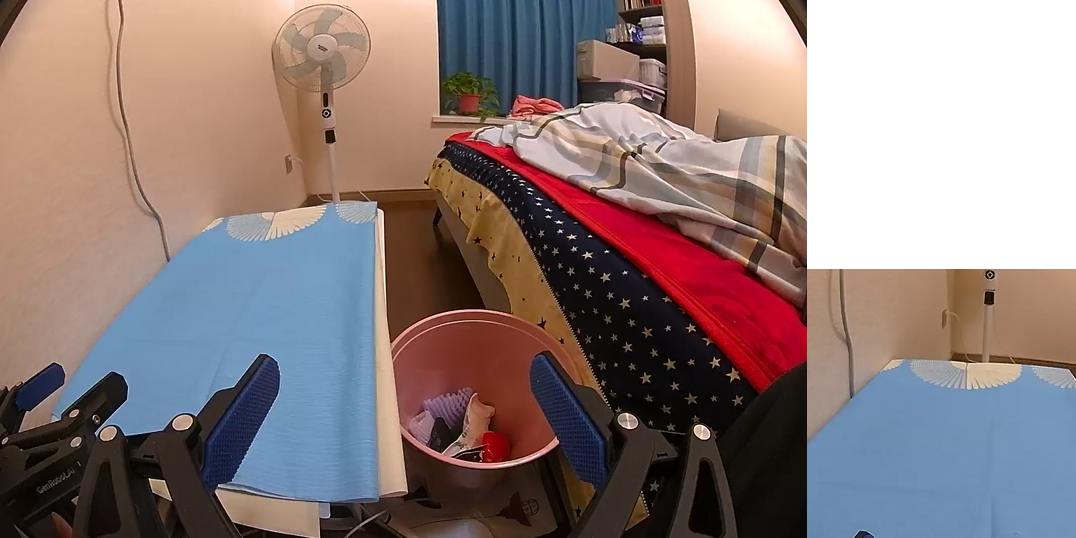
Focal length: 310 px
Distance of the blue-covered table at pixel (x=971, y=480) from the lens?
The blue-covered table at pixel (x=971, y=480) sits about 13.8in away.
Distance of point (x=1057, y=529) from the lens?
Point (x=1057, y=529) sits about 10.6in away.
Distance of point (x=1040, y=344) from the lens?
Point (x=1040, y=344) sits about 66.7in away.
